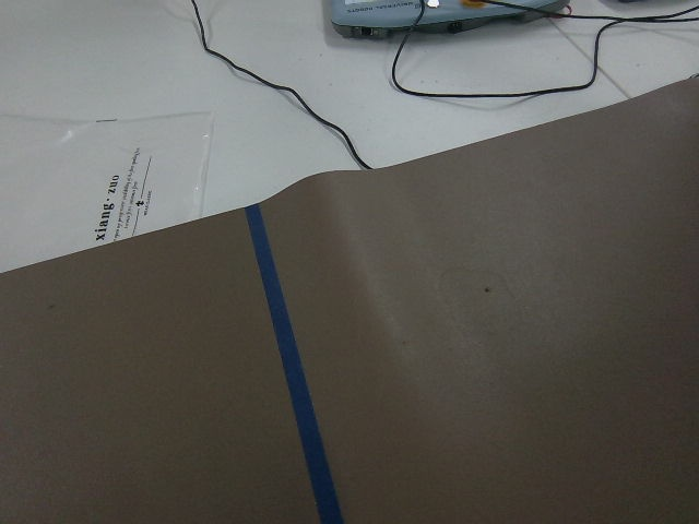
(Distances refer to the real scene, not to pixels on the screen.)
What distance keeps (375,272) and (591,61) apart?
44.4 cm

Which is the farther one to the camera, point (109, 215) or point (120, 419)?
point (109, 215)

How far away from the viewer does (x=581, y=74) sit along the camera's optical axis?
56.8cm

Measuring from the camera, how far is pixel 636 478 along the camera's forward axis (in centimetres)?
23.3

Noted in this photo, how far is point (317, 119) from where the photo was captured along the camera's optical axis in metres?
0.558

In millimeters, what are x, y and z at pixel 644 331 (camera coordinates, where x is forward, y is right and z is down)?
(275, 160, 36)

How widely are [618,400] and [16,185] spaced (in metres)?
0.571

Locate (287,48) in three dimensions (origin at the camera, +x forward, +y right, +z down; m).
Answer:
(0.639, -0.078, -0.273)

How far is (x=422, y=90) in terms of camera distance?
0.572m

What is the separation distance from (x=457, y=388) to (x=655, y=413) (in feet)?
0.317

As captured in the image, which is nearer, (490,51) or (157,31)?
(490,51)

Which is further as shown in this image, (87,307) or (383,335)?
(87,307)

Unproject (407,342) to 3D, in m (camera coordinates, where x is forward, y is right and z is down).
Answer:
(0.282, 0.032, 0.043)

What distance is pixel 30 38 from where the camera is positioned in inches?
27.70

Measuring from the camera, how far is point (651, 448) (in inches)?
9.45

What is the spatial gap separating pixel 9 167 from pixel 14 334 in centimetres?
32.2

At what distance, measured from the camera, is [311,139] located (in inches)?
21.25

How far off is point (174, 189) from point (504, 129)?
1.123ft

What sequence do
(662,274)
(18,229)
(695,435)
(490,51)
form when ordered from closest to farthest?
(695,435) → (662,274) → (18,229) → (490,51)

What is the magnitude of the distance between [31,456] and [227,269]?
0.143 metres

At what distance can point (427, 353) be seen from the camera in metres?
0.277

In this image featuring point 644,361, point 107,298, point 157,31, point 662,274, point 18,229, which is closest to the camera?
point 644,361

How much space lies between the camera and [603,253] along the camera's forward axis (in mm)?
305
